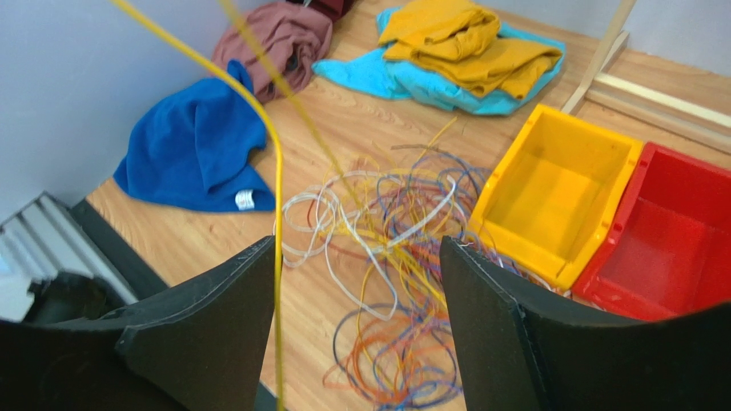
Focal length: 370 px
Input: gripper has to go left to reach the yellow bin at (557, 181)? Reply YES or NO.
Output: NO
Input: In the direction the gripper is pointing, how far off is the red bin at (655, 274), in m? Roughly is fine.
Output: 0.11 meters
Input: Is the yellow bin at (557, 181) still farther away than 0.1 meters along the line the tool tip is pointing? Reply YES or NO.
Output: YES
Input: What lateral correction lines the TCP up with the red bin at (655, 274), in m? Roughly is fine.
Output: right: 0.32 meters
